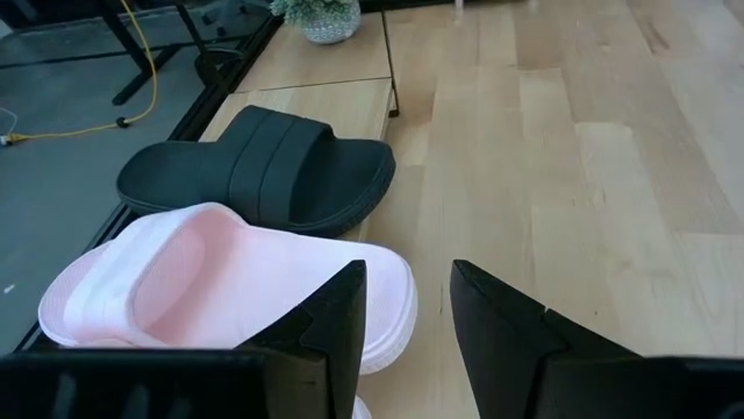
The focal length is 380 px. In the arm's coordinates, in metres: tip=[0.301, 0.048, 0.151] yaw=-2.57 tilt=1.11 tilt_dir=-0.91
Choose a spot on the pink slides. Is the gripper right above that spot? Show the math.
Pink slides: pixel (221, 274)
Going straight down, the gripper lands: below the picture
Offset right in the picture ≈ -0.127 m
Offset up in the picture ≈ 0.077 m
Picture right, in the arm's axes = (cos(yaw), sin(yaw)) = (cos(-2.57), sin(-2.57)) = (-0.841, -0.541)
Picture up, in the arm's axes = (-sin(yaw), cos(yaw)) = (0.541, -0.841)
Move = offset right · picture right + offset up · picture up = -0.127 · (-0.841, -0.541) + 0.077 · (0.541, -0.841) = (0.148, 0.004) m
New position = tip + move = (0.301, 0.048) + (0.148, 0.004) = (0.449, 0.052) m
Distance to move = √(0.148² + 0.004²) = 0.148 m
Lined up (within 0.02 m)? 0.148 ≥ 0.02, so no
